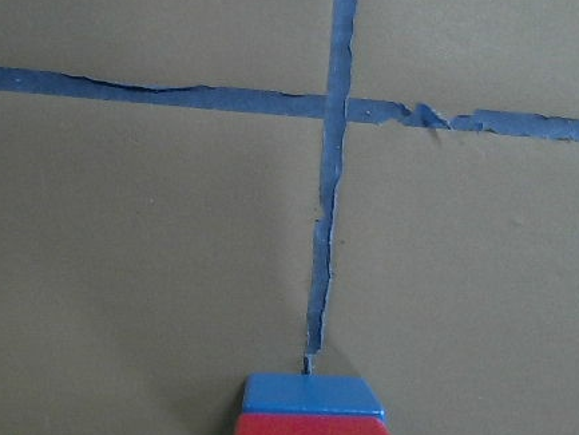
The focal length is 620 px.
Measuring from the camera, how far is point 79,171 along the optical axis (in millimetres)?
261

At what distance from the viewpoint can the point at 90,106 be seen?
0.262m

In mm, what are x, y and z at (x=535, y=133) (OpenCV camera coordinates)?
(104, -36, 271)

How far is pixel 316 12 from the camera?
267 mm

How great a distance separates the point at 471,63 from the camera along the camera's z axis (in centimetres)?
27.0

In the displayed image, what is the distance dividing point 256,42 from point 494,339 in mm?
162

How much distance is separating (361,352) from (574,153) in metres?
0.124

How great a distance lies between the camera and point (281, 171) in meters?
0.265

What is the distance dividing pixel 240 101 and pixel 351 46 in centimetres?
5.2

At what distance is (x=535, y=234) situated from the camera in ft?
0.884

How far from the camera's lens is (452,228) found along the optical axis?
268 millimetres

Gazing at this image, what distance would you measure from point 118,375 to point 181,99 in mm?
120

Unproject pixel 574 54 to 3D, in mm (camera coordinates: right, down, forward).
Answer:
(121, -69, 272)

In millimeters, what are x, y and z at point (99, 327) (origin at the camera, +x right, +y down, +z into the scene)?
(-81, 47, 260)

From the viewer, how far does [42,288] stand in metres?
0.259

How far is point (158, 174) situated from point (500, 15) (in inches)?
6.31

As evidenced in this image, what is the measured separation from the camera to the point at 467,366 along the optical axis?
267 millimetres

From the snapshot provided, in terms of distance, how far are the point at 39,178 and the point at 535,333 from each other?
0.221 m
